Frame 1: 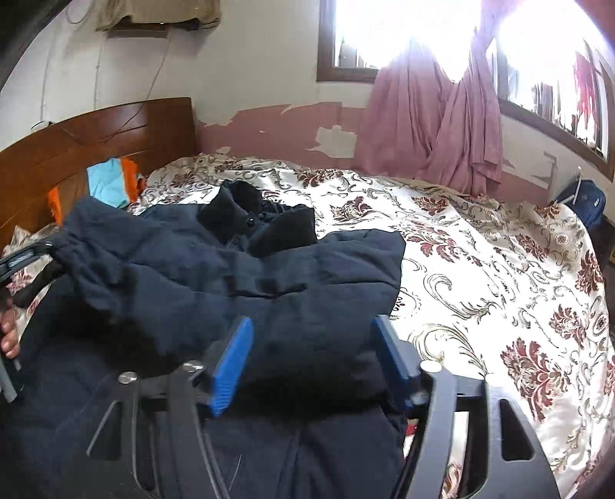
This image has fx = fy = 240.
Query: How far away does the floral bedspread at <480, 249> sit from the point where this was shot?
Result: Around 44.4 centimeters.
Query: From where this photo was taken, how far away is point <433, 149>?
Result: The camera is 81.8 centimeters from point <433, 149>.
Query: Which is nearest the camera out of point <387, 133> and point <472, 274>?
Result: The closer one is point <472, 274>.
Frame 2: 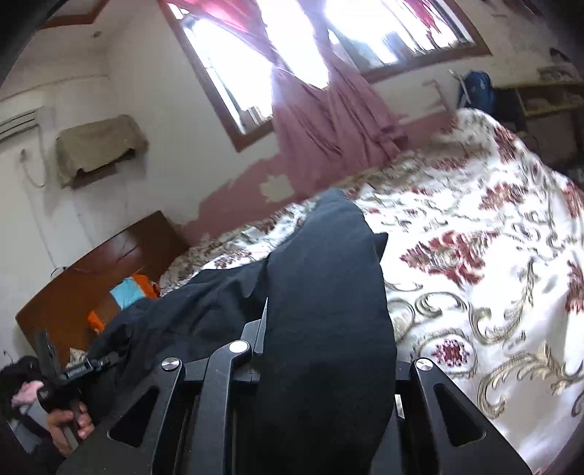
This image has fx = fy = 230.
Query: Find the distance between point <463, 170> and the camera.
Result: It's roughly 56.5 centimeters from the lens.
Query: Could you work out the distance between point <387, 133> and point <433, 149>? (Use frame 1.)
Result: It comes to 21.4 centimeters.
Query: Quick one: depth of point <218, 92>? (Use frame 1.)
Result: Approximately 114.0 centimeters.
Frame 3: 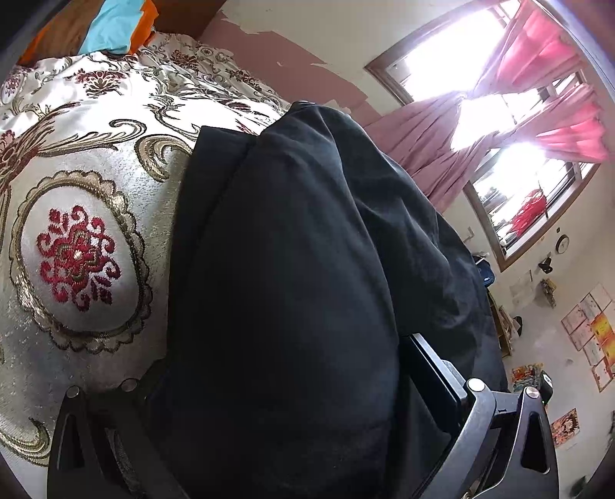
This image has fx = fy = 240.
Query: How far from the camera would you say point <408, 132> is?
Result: About 98.2 centimeters.
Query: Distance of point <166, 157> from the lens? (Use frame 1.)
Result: It's about 115.7 centimeters away.
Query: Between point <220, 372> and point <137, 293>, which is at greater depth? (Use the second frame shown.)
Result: Looks like point <137, 293>.
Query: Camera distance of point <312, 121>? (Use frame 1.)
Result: Somewhere near 105.8 centimeters.
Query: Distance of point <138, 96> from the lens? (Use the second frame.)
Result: Point <138, 96> sits about 126.1 centimeters away.
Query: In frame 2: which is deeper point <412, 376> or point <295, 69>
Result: Point <295, 69> is farther.
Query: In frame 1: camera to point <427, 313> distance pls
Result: 28.1 centimeters.
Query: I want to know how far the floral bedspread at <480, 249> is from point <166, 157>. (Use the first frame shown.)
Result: Best guess: 158.6 centimeters.
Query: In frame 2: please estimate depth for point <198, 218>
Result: I'd say 164.9 centimeters.
